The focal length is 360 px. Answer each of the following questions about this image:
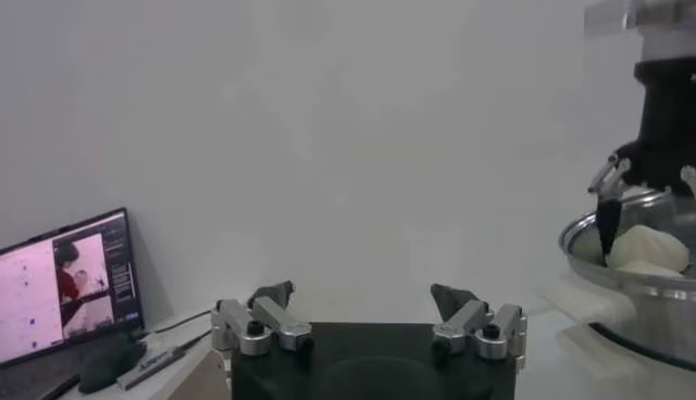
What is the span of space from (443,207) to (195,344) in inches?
18.46

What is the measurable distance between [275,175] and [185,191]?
190mm

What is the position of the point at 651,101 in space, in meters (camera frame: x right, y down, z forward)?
(0.255, -0.084, 0.298)

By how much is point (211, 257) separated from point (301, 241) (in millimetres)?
190

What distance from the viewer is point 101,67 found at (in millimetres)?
715

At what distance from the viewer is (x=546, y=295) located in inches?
13.78

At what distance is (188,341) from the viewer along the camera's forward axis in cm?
50.8

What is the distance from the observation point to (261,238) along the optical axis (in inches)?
27.94

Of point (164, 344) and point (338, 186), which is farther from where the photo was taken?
point (338, 186)

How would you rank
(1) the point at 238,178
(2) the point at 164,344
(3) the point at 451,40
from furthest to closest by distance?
(1) the point at 238,178, (3) the point at 451,40, (2) the point at 164,344

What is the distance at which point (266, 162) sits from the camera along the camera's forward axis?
696mm

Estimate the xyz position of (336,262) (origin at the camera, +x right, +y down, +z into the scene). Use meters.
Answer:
(-0.026, 0.119, 0.700)

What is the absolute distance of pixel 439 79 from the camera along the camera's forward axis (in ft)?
2.127

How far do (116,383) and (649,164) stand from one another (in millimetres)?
650

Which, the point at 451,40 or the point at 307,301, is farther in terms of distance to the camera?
the point at 307,301

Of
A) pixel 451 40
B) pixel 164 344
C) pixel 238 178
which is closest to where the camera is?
pixel 164 344

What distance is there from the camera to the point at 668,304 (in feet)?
0.873

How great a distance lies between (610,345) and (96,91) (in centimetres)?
92.3

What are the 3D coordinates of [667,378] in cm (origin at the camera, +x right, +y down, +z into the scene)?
(25.5, 14.2, 28.6)

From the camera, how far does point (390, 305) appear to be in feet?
2.293

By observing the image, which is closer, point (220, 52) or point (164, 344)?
point (164, 344)

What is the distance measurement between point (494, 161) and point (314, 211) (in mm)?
347

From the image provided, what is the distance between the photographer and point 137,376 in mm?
441
